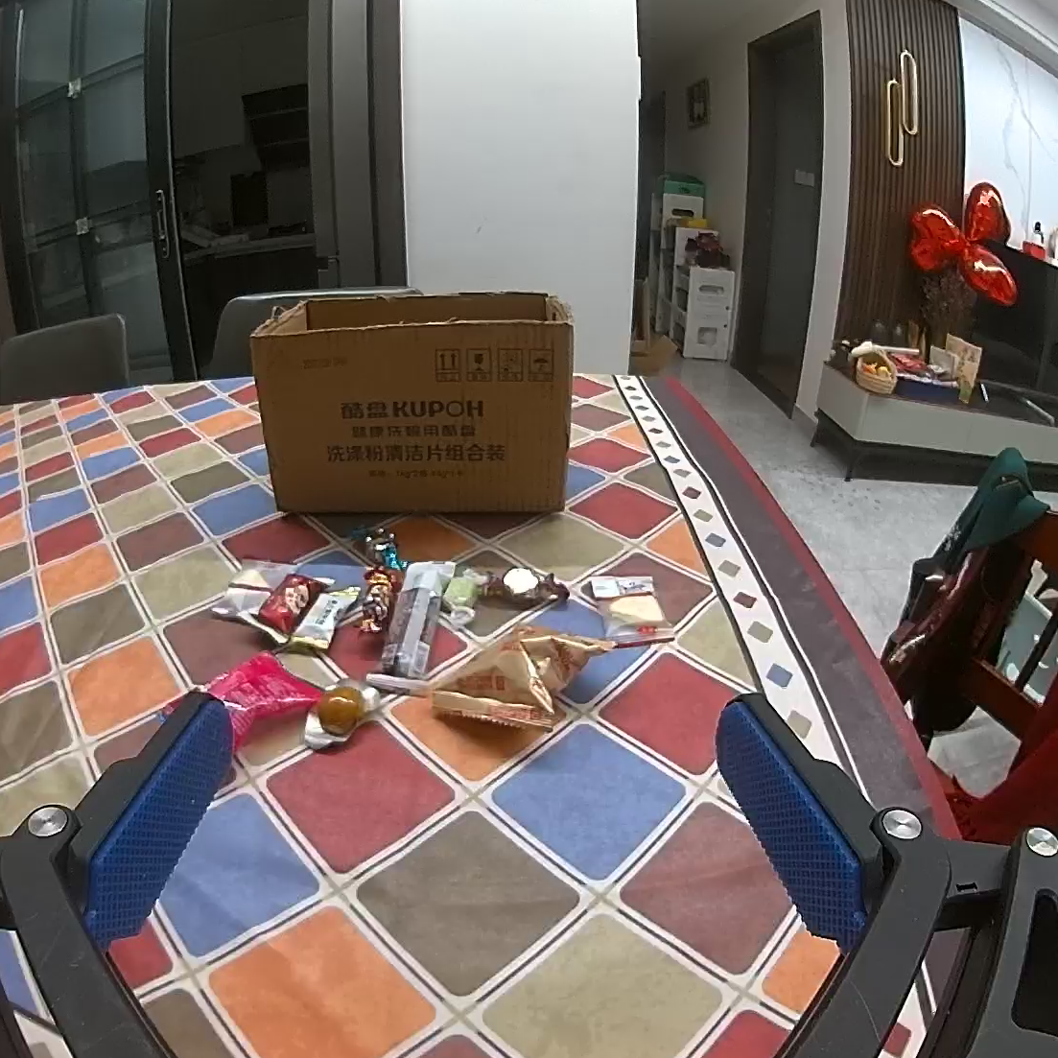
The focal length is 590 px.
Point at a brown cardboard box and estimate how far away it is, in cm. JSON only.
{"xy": [388, 402], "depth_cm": 41.0}
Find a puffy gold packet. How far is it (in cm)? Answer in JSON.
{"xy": [511, 679], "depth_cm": 27.1}
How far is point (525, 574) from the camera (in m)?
0.37
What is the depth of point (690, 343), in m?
3.42
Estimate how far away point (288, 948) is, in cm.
18.1
